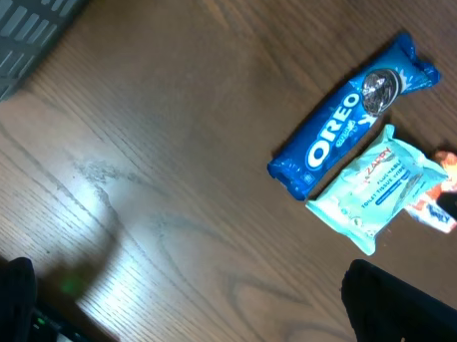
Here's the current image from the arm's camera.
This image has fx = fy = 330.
> What is the remaining forward travel for the fingers to reach the green packet @ (391, 173)?
21.5 cm
> What's the horizontal offset of the green packet @ (391, 173) from the tool tip in this view?
20.6 cm right
